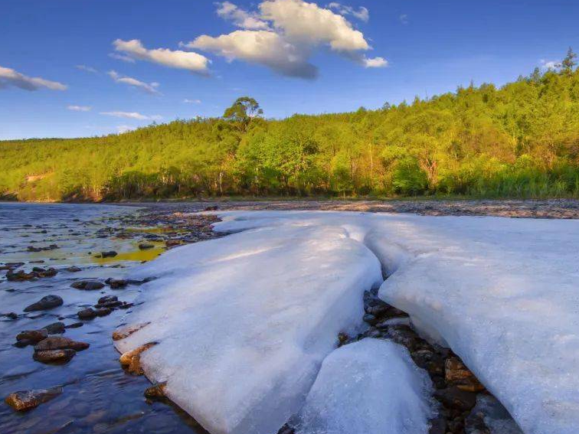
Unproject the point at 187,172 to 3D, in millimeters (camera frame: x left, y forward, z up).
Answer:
(18566, 71999, 7976)

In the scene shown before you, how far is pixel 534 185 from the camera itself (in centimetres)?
2391

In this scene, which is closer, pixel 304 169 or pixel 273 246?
pixel 273 246

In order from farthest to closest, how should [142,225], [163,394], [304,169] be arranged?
[304,169]
[142,225]
[163,394]

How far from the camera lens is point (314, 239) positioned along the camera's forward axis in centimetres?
587

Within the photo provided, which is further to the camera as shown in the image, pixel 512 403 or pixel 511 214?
pixel 511 214

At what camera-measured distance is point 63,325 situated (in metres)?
4.31

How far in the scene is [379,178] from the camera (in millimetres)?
43892

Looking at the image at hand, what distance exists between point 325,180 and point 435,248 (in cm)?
4709

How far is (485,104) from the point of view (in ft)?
230

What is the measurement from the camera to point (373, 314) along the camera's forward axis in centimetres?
371

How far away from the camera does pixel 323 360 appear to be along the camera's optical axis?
2.78 meters

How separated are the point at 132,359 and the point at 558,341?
126 inches

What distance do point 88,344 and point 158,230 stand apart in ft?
37.8

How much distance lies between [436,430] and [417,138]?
40156 millimetres

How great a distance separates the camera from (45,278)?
689cm

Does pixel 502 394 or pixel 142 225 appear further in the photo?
pixel 142 225

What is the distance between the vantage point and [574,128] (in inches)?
1264

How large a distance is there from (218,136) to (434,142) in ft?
174

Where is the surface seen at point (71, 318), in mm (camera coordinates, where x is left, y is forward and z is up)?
(2595, 4661, -1220)

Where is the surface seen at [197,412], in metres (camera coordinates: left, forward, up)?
(0.61, 2.48, -1.30)

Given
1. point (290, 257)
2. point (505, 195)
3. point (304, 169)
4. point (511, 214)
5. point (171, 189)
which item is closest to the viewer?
point (290, 257)

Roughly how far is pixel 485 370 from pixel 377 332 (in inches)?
48.4
